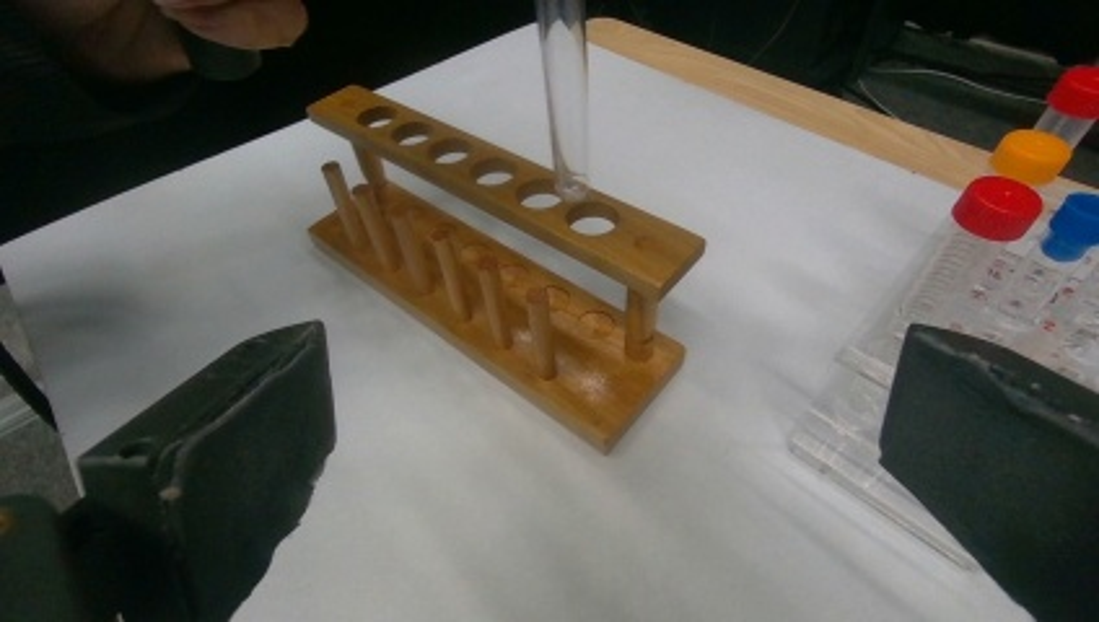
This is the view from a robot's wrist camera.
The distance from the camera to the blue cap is 18.4 cm.
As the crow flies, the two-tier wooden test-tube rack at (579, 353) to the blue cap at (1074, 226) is 19.2 cm.
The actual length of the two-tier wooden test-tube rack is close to 25.2 cm.
